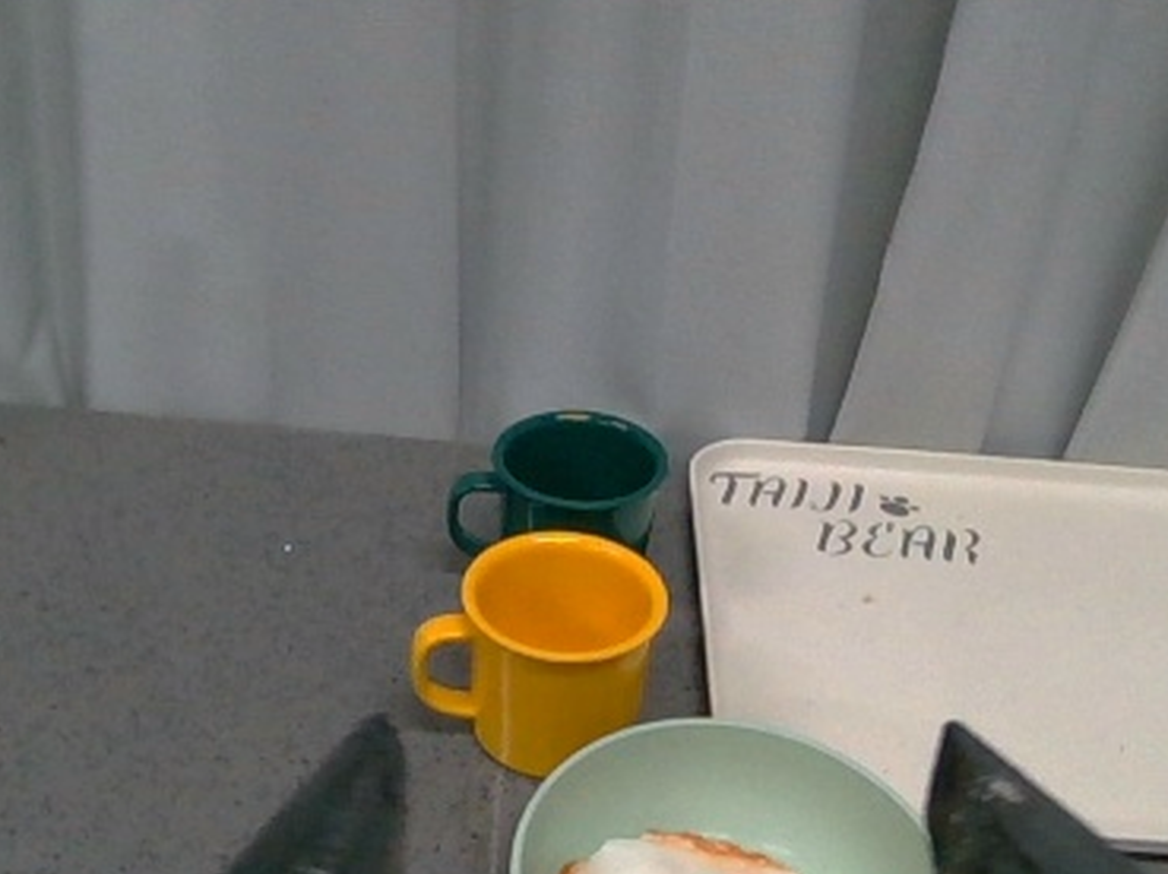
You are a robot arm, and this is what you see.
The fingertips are 276 mm off the table.
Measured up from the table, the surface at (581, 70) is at 206 mm.
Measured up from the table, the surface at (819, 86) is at 209 mm.
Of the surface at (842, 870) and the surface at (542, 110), the surface at (842, 870) is lower.
